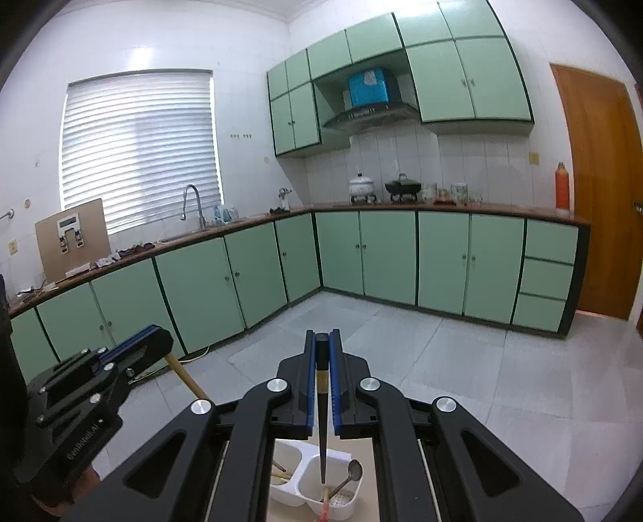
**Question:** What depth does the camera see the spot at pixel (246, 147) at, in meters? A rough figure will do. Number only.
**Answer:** 2.1

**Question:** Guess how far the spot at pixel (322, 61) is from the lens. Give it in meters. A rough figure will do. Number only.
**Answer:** 1.6

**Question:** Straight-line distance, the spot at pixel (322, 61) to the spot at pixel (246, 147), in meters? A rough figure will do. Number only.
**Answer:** 1.1

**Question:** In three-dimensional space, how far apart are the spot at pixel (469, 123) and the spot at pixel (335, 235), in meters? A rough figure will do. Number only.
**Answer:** 1.4

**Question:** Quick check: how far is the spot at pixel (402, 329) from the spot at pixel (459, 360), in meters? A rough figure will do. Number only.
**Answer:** 0.5

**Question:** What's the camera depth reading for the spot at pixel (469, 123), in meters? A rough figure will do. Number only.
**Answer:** 1.2

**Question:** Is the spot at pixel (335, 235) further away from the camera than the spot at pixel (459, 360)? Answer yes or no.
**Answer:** yes

